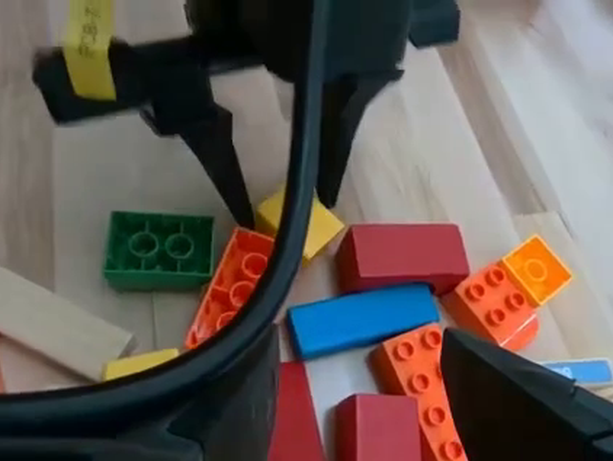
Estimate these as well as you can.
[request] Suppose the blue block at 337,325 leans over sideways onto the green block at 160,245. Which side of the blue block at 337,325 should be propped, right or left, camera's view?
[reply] Left.
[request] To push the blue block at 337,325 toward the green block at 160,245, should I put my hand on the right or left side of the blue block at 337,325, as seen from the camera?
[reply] Right.
